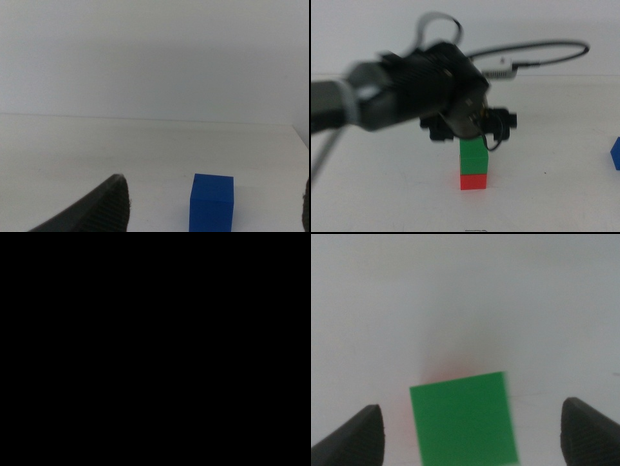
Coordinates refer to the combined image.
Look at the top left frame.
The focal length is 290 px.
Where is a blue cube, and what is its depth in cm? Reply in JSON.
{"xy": [212, 201], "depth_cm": 32.4}
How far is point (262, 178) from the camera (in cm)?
46.5
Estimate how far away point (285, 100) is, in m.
0.645
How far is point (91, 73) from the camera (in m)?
0.627
